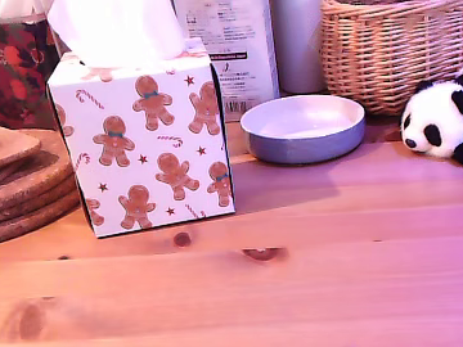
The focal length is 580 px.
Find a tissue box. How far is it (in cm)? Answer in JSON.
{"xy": [143, 130], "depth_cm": 42.7}
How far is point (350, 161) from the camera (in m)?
0.560
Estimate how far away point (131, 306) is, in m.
0.384
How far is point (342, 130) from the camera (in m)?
0.554
